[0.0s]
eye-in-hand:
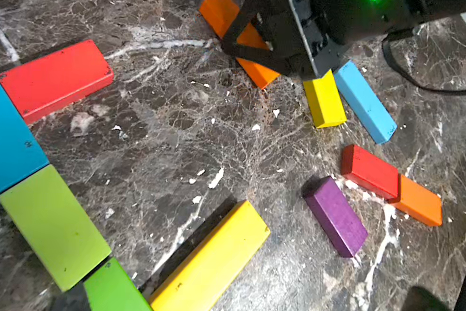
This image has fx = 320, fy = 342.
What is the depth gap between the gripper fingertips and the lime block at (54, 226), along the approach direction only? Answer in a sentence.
The remaining forward travel before the fingers are even with the lime block at (54, 226) is 7.1cm.

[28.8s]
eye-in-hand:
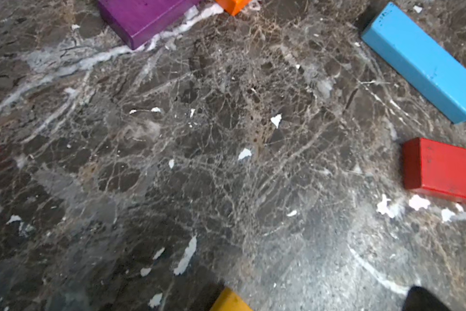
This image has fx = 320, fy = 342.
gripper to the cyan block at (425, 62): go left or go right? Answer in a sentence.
Aligning the TCP with the cyan block at (425, 62) requires a shift to the right.

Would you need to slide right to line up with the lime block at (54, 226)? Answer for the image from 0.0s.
No.

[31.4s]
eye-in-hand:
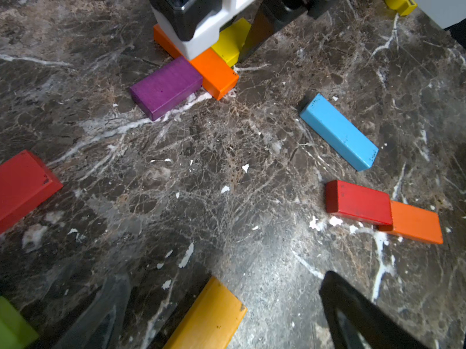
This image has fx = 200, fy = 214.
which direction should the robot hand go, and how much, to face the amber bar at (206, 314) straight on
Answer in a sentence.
The alignment correction needed for the amber bar at (206, 314) in the end effector's frame is 1.0cm to the left and 4.9cm down.

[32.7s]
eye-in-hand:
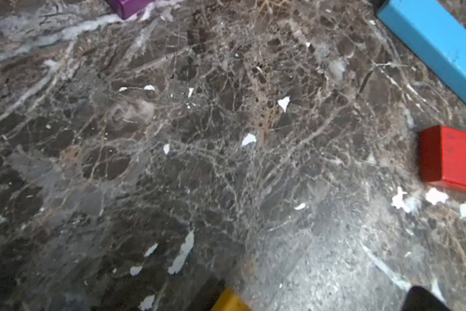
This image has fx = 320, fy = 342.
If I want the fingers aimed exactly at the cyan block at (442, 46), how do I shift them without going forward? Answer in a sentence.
Aiming the tool tip at the cyan block at (442, 46) without moving forward requires 12.2cm to the right and 3.8cm up.

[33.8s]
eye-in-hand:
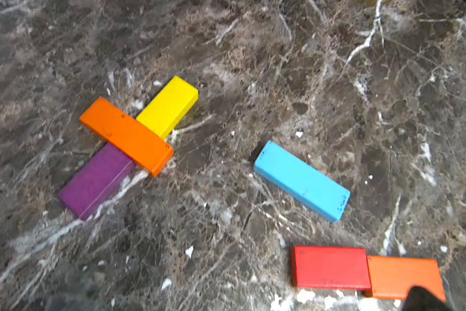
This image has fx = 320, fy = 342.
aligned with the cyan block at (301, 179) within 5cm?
No.

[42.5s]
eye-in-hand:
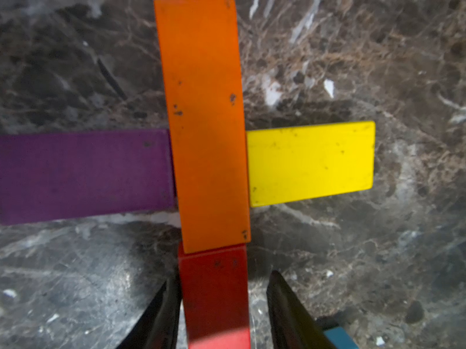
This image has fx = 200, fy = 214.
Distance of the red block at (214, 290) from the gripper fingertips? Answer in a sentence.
The red block at (214, 290) sits 1.3cm from the gripper's fingertips.

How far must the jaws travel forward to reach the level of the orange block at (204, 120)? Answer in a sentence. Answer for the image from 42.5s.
Along the gripper's pointing direction, the orange block at (204, 120) lies ahead of the fingertips by 1.1cm.

